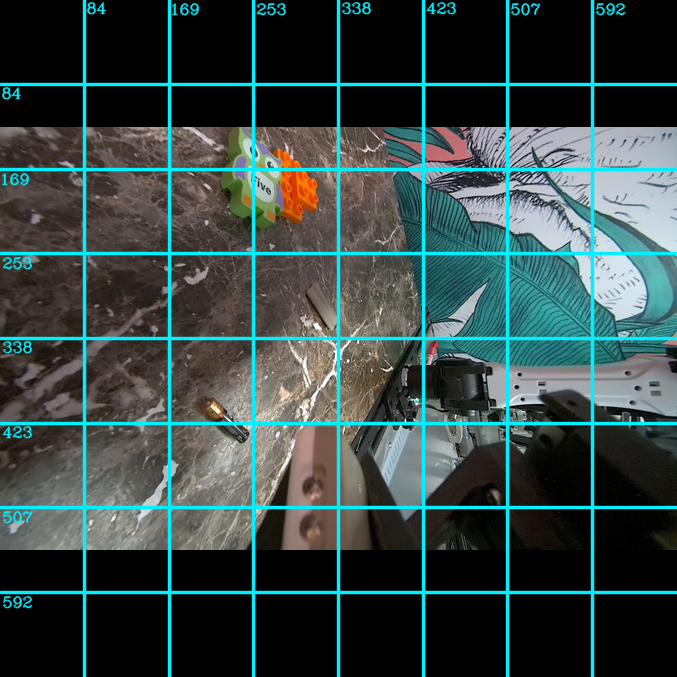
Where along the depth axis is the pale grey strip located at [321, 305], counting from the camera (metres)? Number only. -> 0.293
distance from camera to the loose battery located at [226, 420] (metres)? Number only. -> 0.178
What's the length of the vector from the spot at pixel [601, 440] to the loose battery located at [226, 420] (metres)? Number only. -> 0.198
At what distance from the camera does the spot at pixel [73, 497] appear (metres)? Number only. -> 0.120
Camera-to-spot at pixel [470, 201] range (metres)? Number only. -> 0.570
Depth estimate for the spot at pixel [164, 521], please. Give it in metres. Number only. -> 0.150
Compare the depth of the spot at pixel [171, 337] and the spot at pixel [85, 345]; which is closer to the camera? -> spot at pixel [85, 345]
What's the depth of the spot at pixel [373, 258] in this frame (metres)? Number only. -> 0.439
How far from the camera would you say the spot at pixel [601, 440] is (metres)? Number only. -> 0.080
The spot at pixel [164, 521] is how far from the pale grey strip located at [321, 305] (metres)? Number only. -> 0.222
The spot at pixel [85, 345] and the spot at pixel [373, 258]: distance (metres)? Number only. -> 0.398
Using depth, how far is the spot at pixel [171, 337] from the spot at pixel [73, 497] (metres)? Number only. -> 0.089
